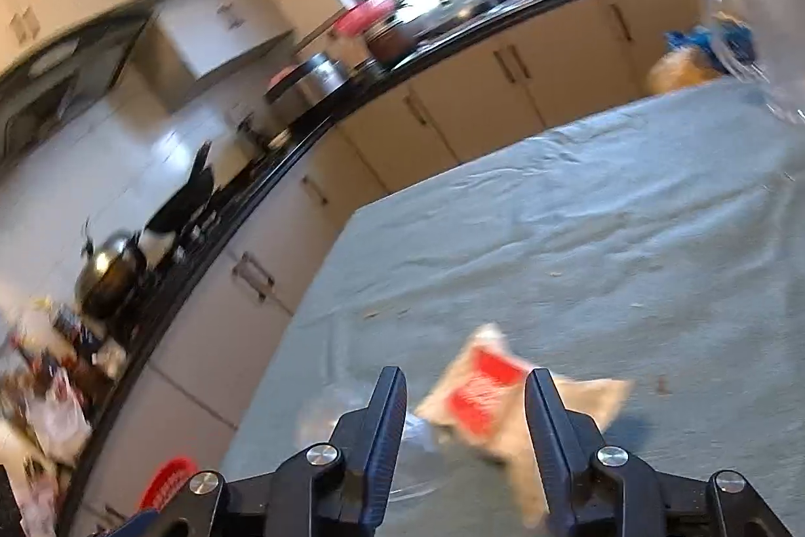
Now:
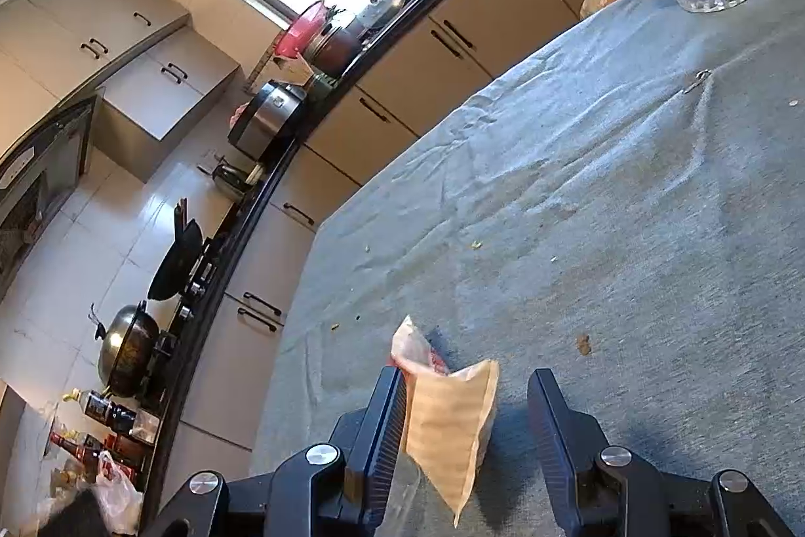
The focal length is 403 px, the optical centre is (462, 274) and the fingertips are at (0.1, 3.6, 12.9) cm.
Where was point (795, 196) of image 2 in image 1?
out of view
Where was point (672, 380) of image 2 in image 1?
[734, 427]
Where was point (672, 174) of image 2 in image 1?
[749, 256]
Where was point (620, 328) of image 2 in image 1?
[694, 377]
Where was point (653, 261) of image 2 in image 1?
[727, 327]
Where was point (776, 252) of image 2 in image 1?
out of view
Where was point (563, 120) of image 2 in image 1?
[648, 180]
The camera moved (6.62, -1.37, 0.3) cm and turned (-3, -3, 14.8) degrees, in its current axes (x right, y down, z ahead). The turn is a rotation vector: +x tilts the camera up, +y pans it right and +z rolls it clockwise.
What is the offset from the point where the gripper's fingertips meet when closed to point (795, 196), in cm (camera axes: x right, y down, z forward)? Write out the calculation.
In image 1: out of view, so can't triangulate
Depth ~ 13.0 cm
Right of the camera ~ 14.7 cm
Down from the camera ~ -3.4 cm
Offset = (right, down, depth) - fingertips = (14.7, -3.4, 13.0) - (0.1, 3.6, 12.9) = (14.6, -7.0, 0.1) cm
Would the fingertips close on that exact spot? no
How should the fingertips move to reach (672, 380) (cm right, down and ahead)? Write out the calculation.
In image 1: (734, 427)
Lens distortion: too large to triangulate
Depth ~ 14.0 cm
Right of the camera ~ 8.3 cm
Down from the camera ~ 4.2 cm
Offset = (right, down, depth) - fingertips = (8.3, 4.2, 14.0) - (0.1, 3.6, 12.9) = (8.2, 0.6, 1.1) cm
Would the fingertips close on that exact spot? no
